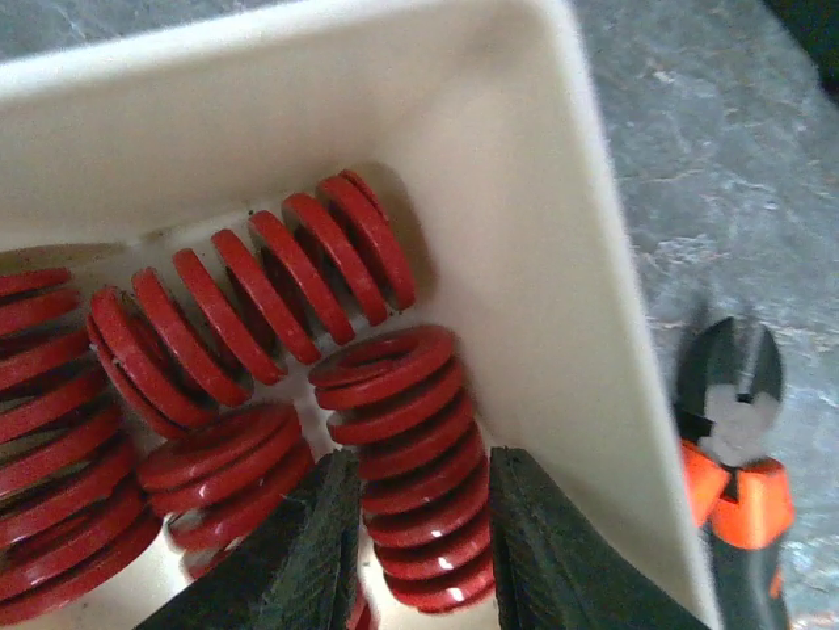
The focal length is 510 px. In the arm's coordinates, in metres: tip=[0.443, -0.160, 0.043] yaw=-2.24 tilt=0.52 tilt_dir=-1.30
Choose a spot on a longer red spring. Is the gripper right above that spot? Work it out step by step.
Longer red spring: at (395, 386)
Where the gripper would land: (422, 490)
Error right in the image: about -0.004 m
Error up in the image: about 0.020 m
Image right, in the arm's axes = (cos(yaw), sin(yaw)) = (cos(-2.24), sin(-2.24)) = (-0.620, -0.784)
Image up, in the arm's axes = (-sin(yaw), cos(yaw)) = (0.784, -0.620)
Move = error right * image right + error up * image up = -0.004 * (-0.620, -0.784) + 0.020 * (0.784, -0.620) = (0.018, -0.009) m
New position = tip + move = (0.443, -0.160) + (0.018, -0.009) = (0.461, -0.169) m
Length of the move = sqrt(0.018^2 + (-0.009)^2) = 0.02012 m
Lined up (within 0.02 m)? 0.02012 >= 0.02, so no
